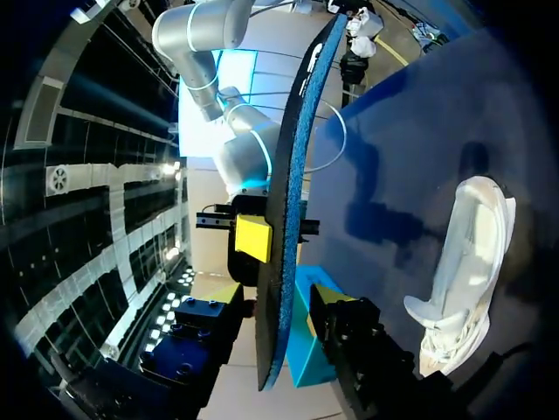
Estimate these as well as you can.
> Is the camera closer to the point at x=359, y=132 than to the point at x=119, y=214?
yes
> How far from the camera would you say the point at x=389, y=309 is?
313 millimeters
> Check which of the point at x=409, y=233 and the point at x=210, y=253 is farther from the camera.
the point at x=210, y=253
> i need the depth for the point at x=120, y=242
3869 millimeters
